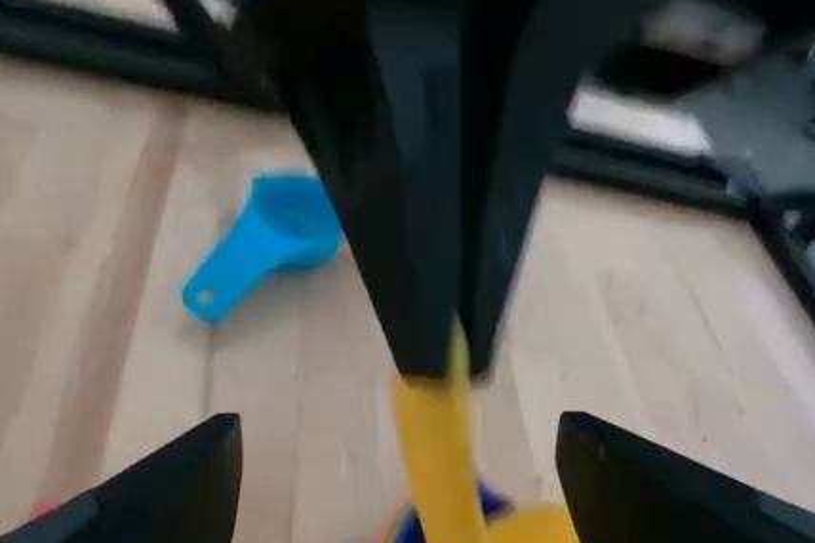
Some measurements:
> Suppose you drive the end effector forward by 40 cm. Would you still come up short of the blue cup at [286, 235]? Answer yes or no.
no
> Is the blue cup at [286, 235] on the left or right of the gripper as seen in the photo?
left
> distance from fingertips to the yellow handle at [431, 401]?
approximately 1 cm
